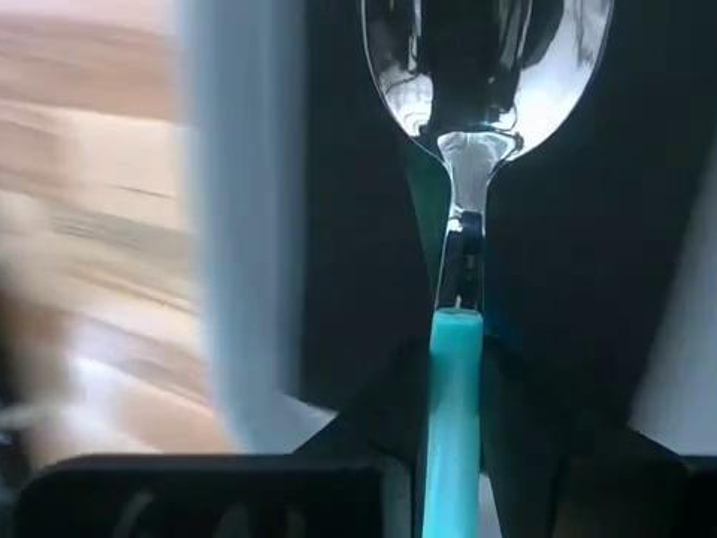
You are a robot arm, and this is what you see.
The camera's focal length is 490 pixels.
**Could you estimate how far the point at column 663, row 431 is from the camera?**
~0.136 m

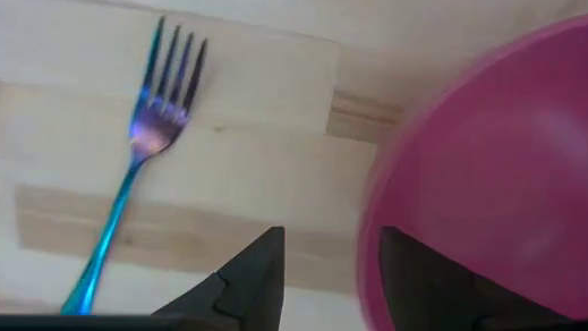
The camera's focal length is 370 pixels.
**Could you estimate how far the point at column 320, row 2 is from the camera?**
~0.165 m

